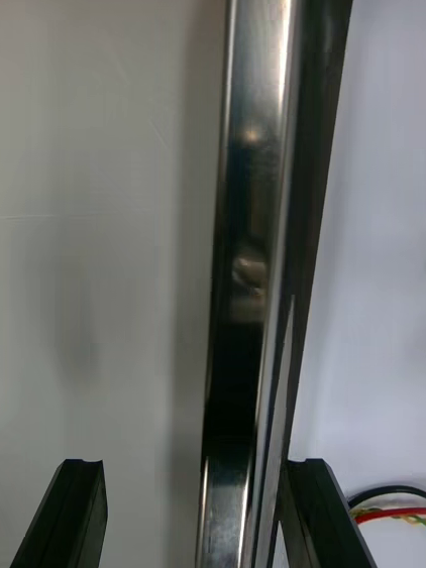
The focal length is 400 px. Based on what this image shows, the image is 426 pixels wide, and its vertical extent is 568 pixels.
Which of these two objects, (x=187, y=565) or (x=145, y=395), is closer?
(x=145, y=395)

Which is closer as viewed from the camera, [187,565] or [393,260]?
[393,260]

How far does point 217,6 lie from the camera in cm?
8.7

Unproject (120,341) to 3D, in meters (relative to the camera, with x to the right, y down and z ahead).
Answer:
(-0.026, 0.016, 0.112)

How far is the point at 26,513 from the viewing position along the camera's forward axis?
0.132 meters

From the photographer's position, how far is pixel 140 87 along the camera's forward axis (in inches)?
3.62

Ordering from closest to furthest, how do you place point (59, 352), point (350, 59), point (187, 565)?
1. point (350, 59)
2. point (59, 352)
3. point (187, 565)

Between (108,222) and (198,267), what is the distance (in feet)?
0.086

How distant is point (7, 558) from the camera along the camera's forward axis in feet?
0.461

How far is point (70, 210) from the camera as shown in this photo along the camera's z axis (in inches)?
3.98

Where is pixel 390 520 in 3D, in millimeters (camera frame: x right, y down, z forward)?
(56, 75, 128)

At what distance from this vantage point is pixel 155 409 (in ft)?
0.391

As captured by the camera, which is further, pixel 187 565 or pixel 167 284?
pixel 187 565

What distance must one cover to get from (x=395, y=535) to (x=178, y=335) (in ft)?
0.316

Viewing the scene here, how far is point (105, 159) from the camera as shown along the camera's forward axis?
0.319ft

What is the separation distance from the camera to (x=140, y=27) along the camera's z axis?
0.088 m

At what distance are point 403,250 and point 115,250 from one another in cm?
7.4

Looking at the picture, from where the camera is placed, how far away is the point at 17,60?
0.091 metres

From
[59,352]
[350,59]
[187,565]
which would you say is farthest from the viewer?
[187,565]

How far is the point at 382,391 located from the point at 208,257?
63mm

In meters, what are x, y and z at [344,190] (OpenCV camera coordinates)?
(0.032, -0.023, 0.099)

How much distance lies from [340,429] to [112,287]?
0.078 metres

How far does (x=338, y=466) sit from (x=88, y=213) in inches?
4.08
